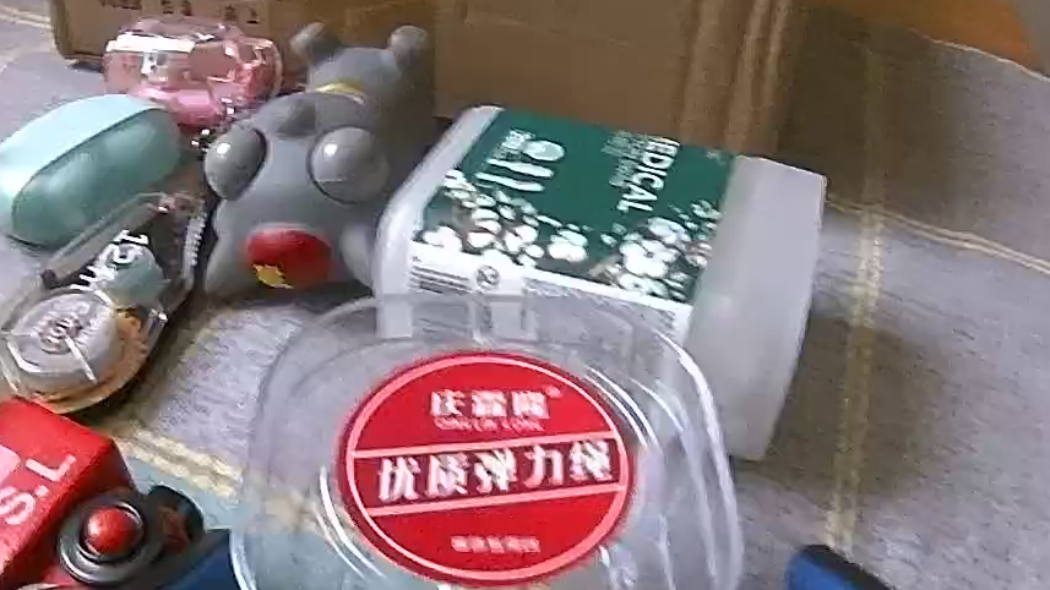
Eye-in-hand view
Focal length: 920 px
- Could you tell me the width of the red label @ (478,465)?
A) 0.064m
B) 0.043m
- B
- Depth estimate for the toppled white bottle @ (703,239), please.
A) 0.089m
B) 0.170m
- B
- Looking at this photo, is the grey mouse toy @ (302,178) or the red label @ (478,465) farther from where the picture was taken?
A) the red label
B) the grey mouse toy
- B
